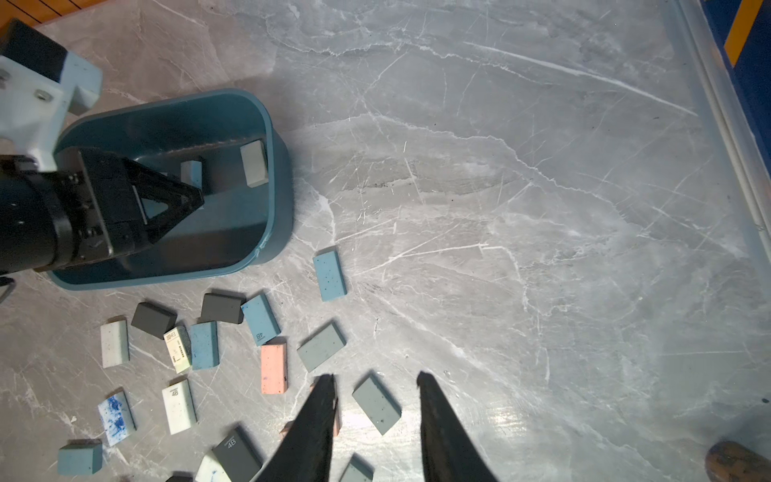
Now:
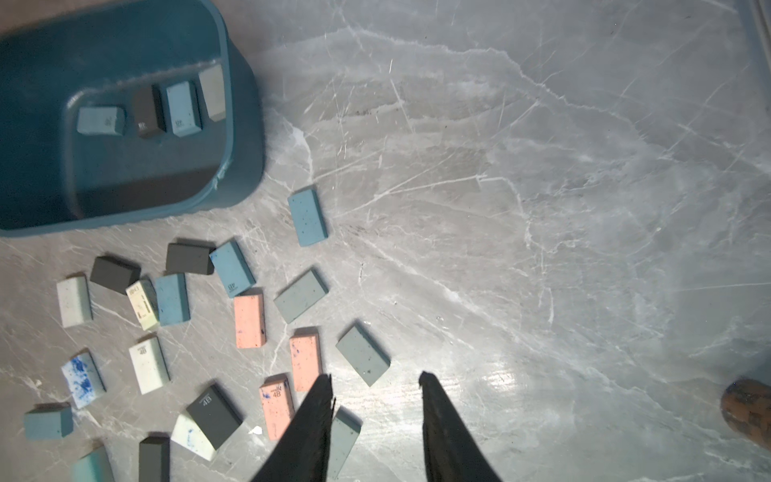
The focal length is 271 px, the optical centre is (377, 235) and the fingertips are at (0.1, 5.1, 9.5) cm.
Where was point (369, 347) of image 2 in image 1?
[383, 397]
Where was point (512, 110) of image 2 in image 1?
[509, 189]
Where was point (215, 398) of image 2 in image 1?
[238, 440]
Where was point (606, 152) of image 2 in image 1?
[591, 228]
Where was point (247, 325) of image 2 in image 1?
[272, 372]
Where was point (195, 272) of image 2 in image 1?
[227, 321]
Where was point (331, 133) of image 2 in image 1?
[352, 202]
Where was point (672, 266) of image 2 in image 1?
[654, 332]
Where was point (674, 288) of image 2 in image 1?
[657, 353]
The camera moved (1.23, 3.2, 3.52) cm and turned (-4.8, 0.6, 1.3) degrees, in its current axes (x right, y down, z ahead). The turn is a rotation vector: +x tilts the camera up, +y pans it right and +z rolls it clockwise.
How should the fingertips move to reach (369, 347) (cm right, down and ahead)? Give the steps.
Match in image 1: (383, 397)
Lens distortion: small, but non-square pixels can throw off triangulation
Depth ≈ 23.5 cm
Right of the camera ≈ -0.6 cm
Down from the camera ≈ 9.1 cm
Offset = (right, down, depth) − fingertips = (-0.6, 9.1, 23.5) − (0.1, 5.1, 9.5) = (-0.7, 4.0, 14.0) cm
Between the fingers? no
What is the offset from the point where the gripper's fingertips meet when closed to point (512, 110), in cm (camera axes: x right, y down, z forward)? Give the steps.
Match in image 1: (509, 189)
Lens distortion: small, but non-square pixels can throw off triangulation
Depth ≈ 23.6 cm
Right of the camera ≈ 11.8 cm
Down from the camera ≈ -10.2 cm
Offset = (right, down, depth) − fingertips = (11.8, -10.2, 23.6) − (0.1, 5.1, 9.5) = (11.7, -15.3, 14.1) cm
Between the fingers? no
